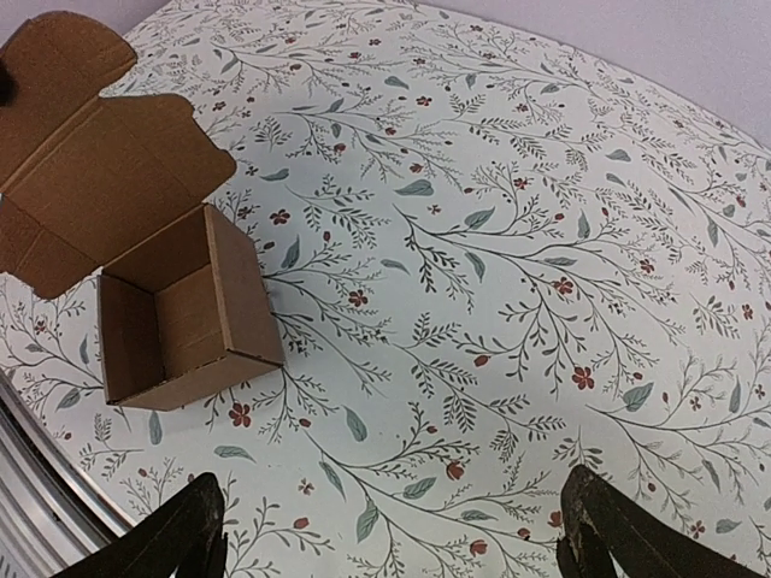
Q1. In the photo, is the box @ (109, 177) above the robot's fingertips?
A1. yes

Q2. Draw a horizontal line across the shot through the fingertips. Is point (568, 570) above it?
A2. no

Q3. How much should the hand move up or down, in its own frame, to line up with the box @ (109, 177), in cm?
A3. up by 6.3 cm

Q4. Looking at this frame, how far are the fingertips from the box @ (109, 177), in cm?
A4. 21.8 cm

